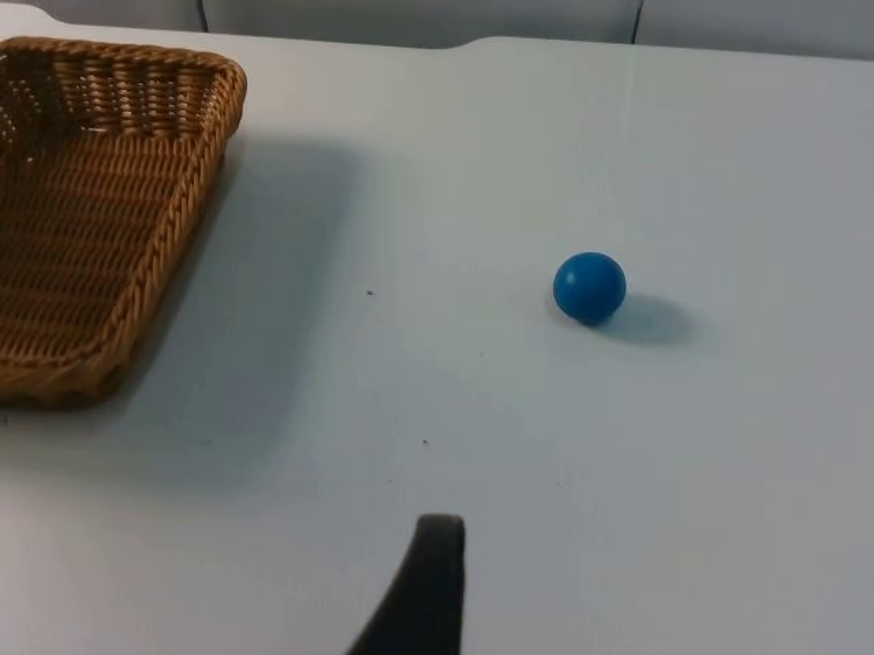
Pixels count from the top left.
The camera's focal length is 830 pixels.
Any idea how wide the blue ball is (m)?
It measures about 0.042 meters.
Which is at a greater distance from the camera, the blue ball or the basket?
the basket
